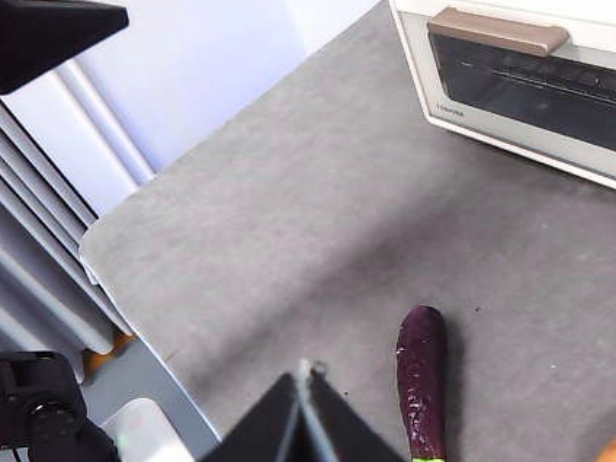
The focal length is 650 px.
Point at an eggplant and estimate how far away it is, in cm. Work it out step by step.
Pixel: (423, 334)
Edges: (398, 395), (443, 395)
Span in the image = 443 - 398 = 45 px
Real span ~ 3.6 cm
Depth = focal length * real span / span in the image = 650 * 3.6 / 45 = 52.0 cm
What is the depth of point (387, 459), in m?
0.093
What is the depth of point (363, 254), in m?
0.707
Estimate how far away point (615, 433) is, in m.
0.488
